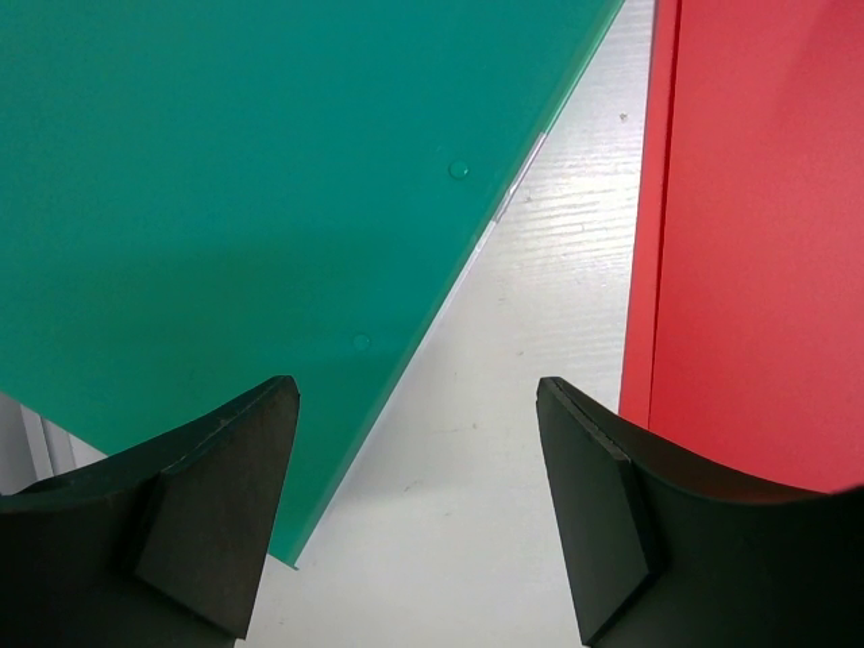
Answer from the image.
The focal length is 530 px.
Mirror this picture across its vertical midline: is the red folder located at (745, 351) now left or right of centre?
=> left
Which way should the camera pan to bring the red folder located at (745, 351) to the middle of the frame: right or left?
=> right
